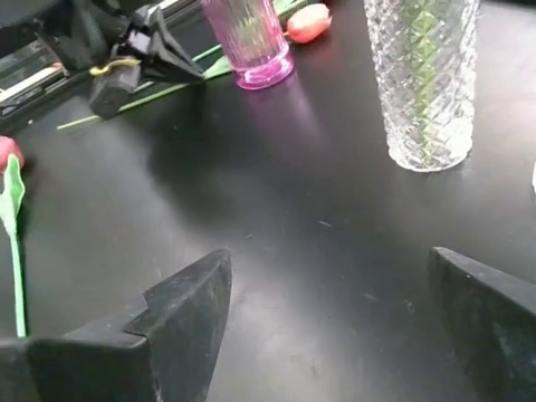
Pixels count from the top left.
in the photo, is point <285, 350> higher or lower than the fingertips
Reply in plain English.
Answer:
In the photo, point <285, 350> appears lower than the fingertips.
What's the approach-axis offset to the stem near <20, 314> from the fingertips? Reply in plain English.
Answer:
0.115 metres along the approach axis.
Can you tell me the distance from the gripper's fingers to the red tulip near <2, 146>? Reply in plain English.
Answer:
About 0.429 metres straight-line.
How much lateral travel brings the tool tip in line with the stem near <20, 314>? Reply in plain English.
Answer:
0.213 metres to the left, roughly.
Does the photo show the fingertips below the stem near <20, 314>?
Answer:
No.
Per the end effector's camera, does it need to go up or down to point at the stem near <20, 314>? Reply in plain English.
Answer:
That's a move down.
